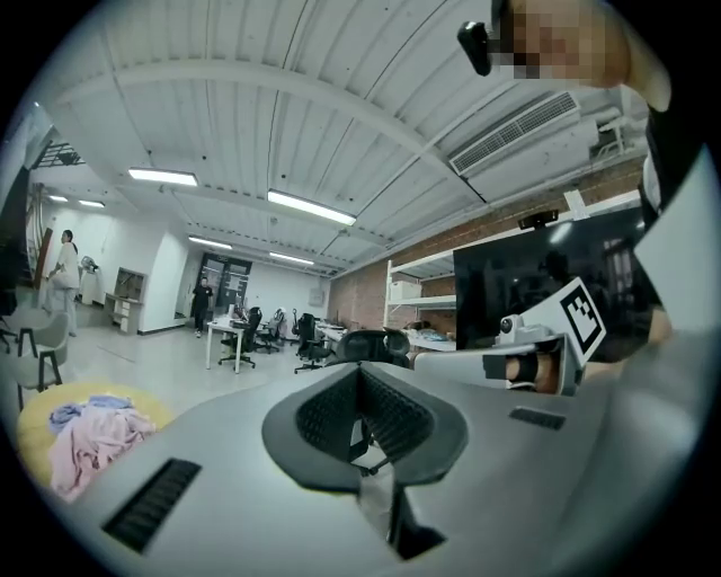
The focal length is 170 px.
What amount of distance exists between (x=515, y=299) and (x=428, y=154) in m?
1.361

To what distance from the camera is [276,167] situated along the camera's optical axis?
173.7 centimetres

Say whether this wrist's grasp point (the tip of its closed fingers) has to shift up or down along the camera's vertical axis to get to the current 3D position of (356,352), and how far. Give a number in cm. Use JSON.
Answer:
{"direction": "down", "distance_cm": 27.7}

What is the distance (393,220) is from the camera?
2695 millimetres

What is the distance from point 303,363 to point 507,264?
3599mm

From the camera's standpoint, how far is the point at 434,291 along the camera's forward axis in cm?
218.4

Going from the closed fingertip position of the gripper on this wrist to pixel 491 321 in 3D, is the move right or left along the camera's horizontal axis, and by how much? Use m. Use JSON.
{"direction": "right", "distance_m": 0.707}

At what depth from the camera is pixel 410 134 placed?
3.726 feet

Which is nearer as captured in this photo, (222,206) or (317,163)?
(317,163)

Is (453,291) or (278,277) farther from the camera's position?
(278,277)

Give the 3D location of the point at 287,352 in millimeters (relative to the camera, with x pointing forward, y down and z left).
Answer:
(3825, 1698, 1716)

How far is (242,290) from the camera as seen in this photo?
4.451 m

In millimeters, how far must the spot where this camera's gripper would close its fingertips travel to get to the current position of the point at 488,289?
991

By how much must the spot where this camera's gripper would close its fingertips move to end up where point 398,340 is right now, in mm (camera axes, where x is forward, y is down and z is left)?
(945, 323, -254)

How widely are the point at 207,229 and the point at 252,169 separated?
2838 millimetres

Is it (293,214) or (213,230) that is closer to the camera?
(293,214)

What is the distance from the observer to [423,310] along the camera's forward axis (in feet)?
7.507

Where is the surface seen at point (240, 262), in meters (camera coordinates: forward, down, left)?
(4.504, -0.634, 3.526)

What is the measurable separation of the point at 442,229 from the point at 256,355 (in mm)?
4143

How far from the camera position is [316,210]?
1.998 meters

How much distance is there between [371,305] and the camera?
3538 mm

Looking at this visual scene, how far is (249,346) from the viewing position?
246.0cm

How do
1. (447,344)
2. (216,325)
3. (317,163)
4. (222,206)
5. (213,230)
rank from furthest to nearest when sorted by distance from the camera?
(213,230), (222,206), (216,325), (317,163), (447,344)

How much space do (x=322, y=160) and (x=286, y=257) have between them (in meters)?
2.856

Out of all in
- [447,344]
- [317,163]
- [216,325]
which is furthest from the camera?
[216,325]

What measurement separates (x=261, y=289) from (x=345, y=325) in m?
2.642

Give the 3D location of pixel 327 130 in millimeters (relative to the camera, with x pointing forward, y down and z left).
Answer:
(1277, -1454, 290)
